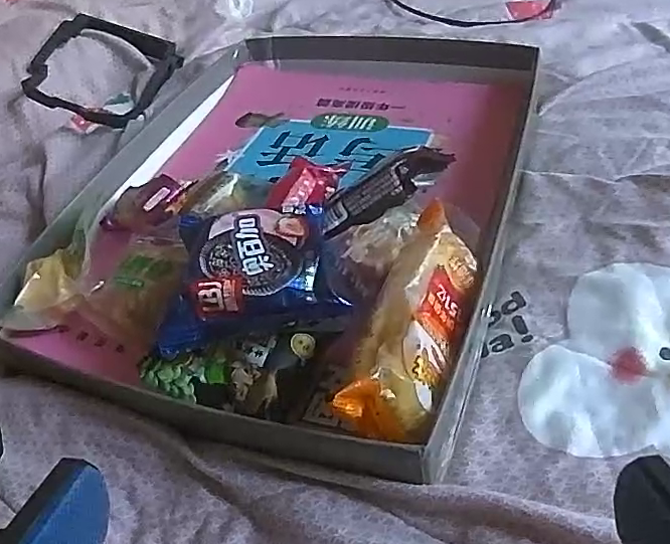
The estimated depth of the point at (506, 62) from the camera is 38.4 cm.
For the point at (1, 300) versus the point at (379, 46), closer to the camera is the point at (1, 300).
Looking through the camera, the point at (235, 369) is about 22.8 cm away.
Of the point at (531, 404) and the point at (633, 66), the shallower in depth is the point at (531, 404).
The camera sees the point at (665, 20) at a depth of 46.0 cm.
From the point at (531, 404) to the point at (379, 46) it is 28.9 cm.
